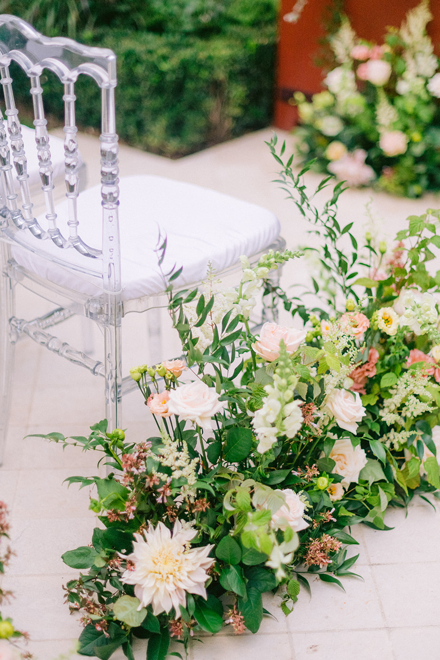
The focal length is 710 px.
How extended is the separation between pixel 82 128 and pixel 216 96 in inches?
32.8

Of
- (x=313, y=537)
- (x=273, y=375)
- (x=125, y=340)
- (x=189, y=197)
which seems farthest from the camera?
(x=125, y=340)

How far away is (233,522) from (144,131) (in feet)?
9.05

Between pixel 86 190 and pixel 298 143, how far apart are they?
1963 mm

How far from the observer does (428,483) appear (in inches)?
63.6

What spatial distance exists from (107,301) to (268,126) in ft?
9.44

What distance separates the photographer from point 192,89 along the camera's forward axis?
11.9 feet

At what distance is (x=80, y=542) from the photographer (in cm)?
153

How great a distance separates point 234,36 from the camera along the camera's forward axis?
12.6 ft

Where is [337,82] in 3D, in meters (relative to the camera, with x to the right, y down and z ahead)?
(0.53, -1.12, 3.17)

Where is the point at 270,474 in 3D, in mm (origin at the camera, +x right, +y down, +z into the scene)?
(92, 263, 1301)

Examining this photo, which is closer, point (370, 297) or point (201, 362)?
point (201, 362)

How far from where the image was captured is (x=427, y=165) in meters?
3.08

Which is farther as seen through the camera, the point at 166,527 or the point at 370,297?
the point at 370,297

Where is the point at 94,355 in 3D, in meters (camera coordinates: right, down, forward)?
(-0.37, 0.08, 2.11)

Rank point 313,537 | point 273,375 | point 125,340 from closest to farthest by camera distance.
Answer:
point 273,375 < point 313,537 < point 125,340

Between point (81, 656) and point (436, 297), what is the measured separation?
1.15 m

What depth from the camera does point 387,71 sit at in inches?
121

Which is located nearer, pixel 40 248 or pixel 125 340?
pixel 40 248

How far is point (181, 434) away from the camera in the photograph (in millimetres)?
1291

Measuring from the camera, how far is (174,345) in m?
2.19

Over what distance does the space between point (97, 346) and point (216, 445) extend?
965 mm

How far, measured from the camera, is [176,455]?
1.17 m
